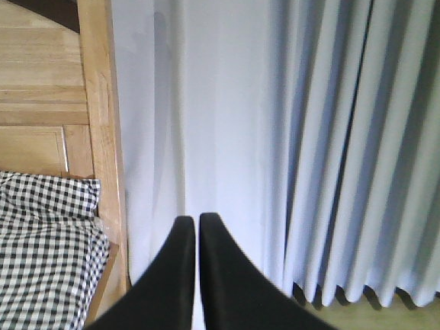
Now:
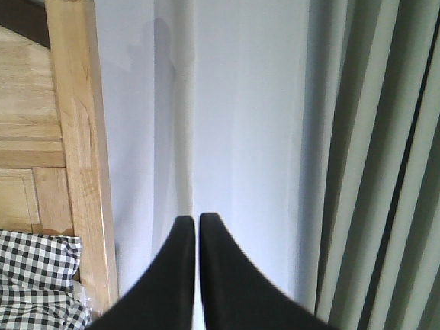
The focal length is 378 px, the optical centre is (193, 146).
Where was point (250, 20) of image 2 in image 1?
[227, 13]
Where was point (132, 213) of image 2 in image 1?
[137, 166]
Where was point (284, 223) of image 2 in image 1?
[256, 171]
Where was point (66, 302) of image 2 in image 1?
[90, 226]
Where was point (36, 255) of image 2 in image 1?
[66, 192]
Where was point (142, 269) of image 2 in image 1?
[146, 211]
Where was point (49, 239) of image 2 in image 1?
[76, 181]
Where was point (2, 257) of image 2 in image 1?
[40, 193]
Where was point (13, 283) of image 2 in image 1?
[49, 212]
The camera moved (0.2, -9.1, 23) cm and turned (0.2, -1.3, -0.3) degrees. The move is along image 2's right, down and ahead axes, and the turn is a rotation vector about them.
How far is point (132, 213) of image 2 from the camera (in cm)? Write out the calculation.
Match in image 1: (137, 166)
Lens distortion: small
Without the rotation = (137, 166) rotated by (-0.2, 1.3, 0.3) degrees = (146, 167)
Parallax in y = 167 - 213 = -46 px
Pixels from centre = 167 - 146 = 21 px
Depth = (focal length × move down - pixels from centre × move ahead) / parallax = (378 × (-9.1) - 21 × 23) / (-46) = (-3439.8 - 483) / (-46) = -3922.8 / (-46) = 85.3 cm
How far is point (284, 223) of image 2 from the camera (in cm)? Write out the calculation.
Match in image 1: (256, 171)
Lens distortion: small
Without the rotation = (256, 171) rotated by (-0.2, 1.3, 0.3) degrees = (265, 173)
Parallax in y = 173 - 223 = -50 px
Pixels from centre = 173 - 146 = 27 px
Depth = (focal length × move down - pixels from centre × move ahead) / parallax = (378 × (-9.1) - 27 × 23) / (-50) = (-3439.8 - 621) / (-50) = -4060.8 / (-50) = 81.2 cm
